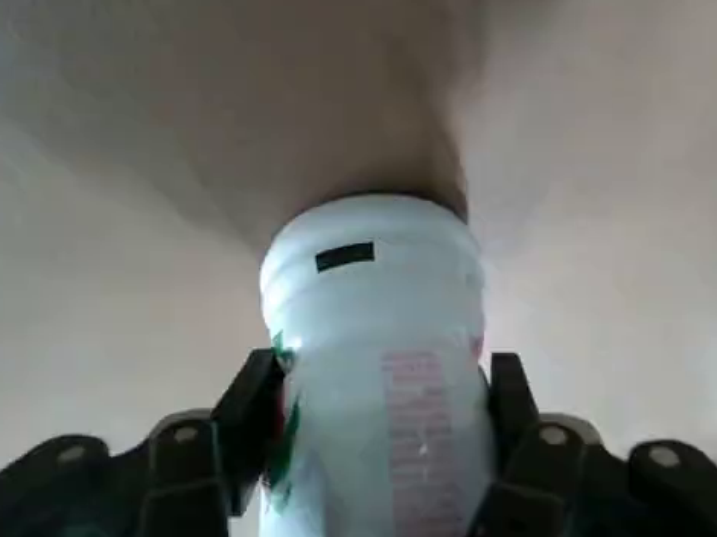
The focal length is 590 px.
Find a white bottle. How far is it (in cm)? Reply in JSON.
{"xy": [372, 279], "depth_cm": 13.9}
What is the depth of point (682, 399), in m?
0.413
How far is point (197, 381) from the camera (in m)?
0.244
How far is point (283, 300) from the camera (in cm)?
14.5
